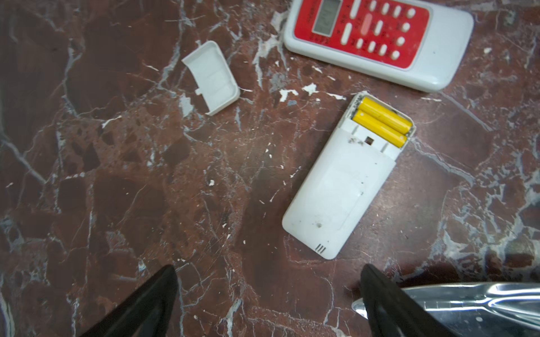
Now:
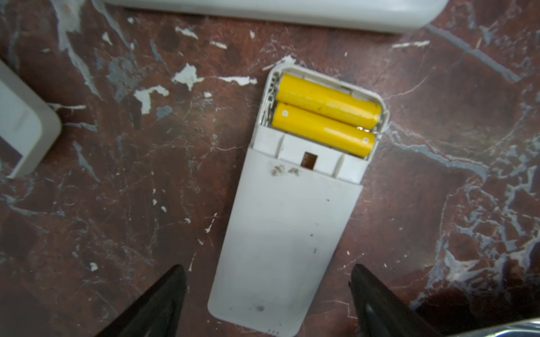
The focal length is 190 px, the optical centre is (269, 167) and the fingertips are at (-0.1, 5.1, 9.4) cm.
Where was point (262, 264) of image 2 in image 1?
[328, 194]
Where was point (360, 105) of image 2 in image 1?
[400, 119]
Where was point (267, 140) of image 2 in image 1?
[348, 126]
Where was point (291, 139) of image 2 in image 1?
[362, 128]
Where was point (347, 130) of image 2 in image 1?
[392, 130]
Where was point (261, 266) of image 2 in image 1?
[327, 195]
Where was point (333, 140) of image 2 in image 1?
[384, 134]
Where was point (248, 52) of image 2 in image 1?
[345, 84]
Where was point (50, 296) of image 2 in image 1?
[174, 197]
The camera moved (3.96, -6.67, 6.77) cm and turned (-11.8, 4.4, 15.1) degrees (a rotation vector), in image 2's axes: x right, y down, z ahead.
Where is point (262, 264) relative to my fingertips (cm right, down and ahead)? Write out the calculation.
Match in image 1: (328, 194)
Lens distortion: small
With the camera's turn undone = (328, 194) rotated by (11.8, -4.4, -15.1) degrees = (312, 141)
Disparity in y = 141 - 264 = -123 px
Pixels from centre = 141 - 167 = -26 px
Depth = (focal length * move down - pixels from centre * move ahead) / disparity = (190 * (-6.67) - (-26) * 6.77) / (-123) = (-1267.3 - (-176.02)) / (-123) = -1091.28 / (-123) = 8.9 cm
Right of the camera ≈ -0.3 cm
Down from the camera ≈ 4.2 cm
Offset = (right, down, depth) - fingertips = (-0.3, 4.2, 8.9) - (-0.1, 5.1, 9.4) = (-0.2, -0.9, -0.5) cm
Between the fingers? maybe
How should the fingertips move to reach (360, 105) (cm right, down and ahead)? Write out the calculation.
Match in image 1: (400, 119)
Lens distortion: small
With the camera's turn undone = (400, 119) rotated by (11.8, -4.4, -15.1) degrees = (368, 45)
Disparity in y = 45 - 105 = -60 px
Pixels from centre = 45 - 167 = -122 px
Depth = (focal length * move down - pixels from centre * move ahead) / disparity = (190 * (-6.67) - (-122) * 6.77) / (-60) = (-1267.3 - (-825.94)) / (-60) = -441.36 / (-60) = 7.4 cm
Right of the camera = (x - centre x) * depth / focal length = (360 - 269) * 7.4 / 190 = 3.5 cm
Down from the camera = (y - centre y) * depth / focal length = (105 - 167) * 7.4 / 190 = -2.4 cm
Offset = (right, down, depth) - fingertips = (3.5, -2.4, 7.4) - (-0.1, 5.1, 9.4) = (3.6, -7.5, -2.0) cm
Between the fingers? no
